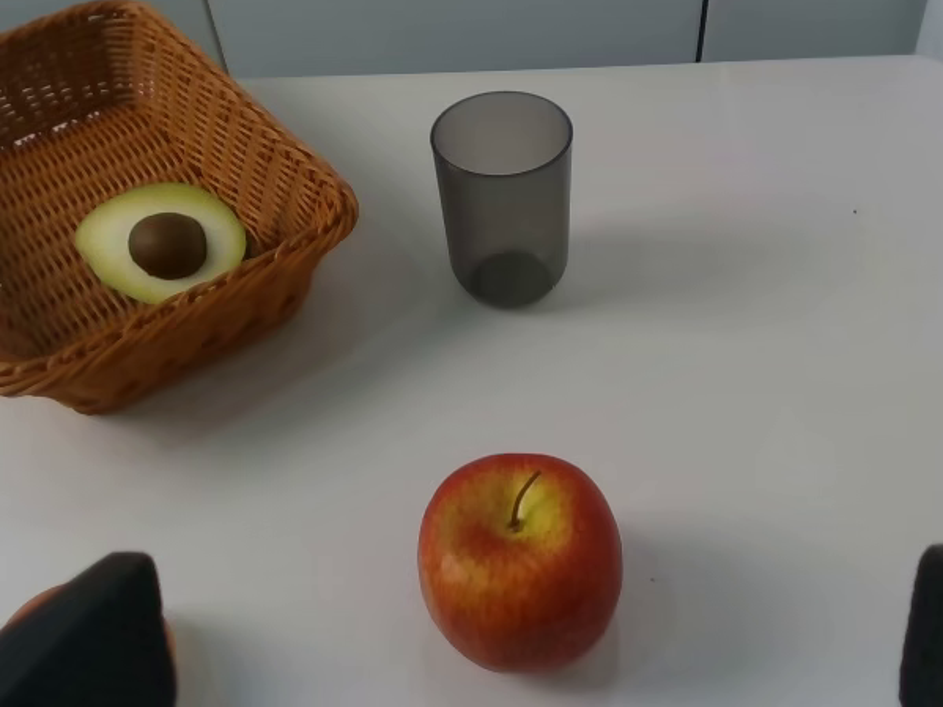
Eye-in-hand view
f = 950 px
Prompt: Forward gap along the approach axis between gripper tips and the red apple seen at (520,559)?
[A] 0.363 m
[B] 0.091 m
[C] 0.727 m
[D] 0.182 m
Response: [D]

